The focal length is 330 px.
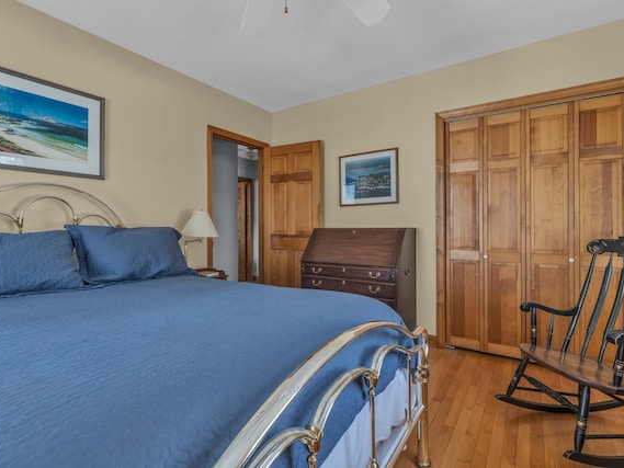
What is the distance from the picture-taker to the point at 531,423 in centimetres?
177

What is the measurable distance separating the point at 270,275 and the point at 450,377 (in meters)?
2.23

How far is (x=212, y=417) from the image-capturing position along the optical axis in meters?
0.63

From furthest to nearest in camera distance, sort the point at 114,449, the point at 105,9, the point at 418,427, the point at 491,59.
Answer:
1. the point at 491,59
2. the point at 105,9
3. the point at 418,427
4. the point at 114,449

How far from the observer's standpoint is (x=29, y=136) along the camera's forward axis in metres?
2.17

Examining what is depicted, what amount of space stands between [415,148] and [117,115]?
2.55m

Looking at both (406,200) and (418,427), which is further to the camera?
(406,200)

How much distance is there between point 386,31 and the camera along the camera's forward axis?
8.10 ft

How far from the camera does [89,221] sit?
96.6 inches

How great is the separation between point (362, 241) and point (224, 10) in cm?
205

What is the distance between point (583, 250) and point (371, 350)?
2203 millimetres

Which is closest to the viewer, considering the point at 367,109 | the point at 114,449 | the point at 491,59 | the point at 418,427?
the point at 114,449

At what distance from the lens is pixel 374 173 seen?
3.35 m

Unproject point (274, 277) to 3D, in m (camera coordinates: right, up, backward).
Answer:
(-0.44, -0.51, -3.90)

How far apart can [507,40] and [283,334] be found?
9.44 ft

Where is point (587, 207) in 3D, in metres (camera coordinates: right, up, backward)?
(2.03, 0.19, -2.41)

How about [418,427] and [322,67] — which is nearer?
[418,427]

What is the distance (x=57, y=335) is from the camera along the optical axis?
3.36 ft

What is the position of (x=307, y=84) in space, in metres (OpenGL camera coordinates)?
(-0.04, 1.52, -3.38)

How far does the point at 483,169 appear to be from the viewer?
280 centimetres

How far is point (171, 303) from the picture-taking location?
58.4 inches

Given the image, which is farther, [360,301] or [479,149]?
[479,149]

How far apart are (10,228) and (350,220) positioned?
270cm
